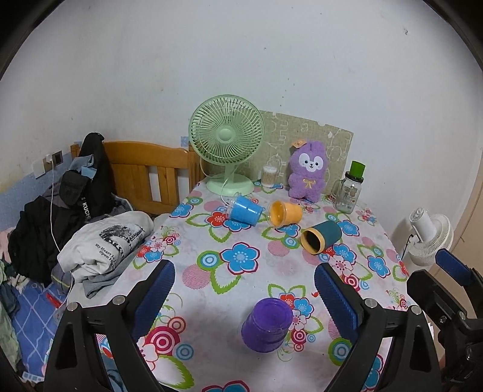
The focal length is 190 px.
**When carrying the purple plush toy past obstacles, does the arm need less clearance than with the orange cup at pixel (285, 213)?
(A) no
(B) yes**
A

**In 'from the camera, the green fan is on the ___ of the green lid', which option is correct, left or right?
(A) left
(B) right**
A

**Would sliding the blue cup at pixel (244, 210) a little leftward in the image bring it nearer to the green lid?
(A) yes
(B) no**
B

